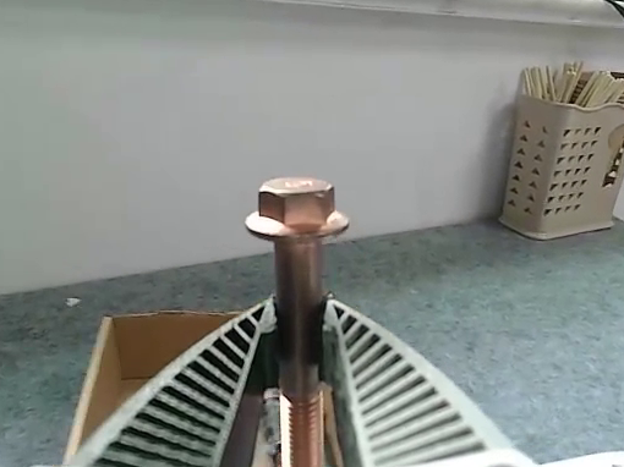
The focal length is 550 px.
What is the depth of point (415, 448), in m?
0.082
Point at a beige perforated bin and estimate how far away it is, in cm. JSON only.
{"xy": [570, 149], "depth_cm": 61.7}
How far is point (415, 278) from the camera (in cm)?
54.3
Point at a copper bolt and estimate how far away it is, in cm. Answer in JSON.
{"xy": [296, 214], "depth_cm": 10.7}
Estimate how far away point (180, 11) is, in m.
0.437
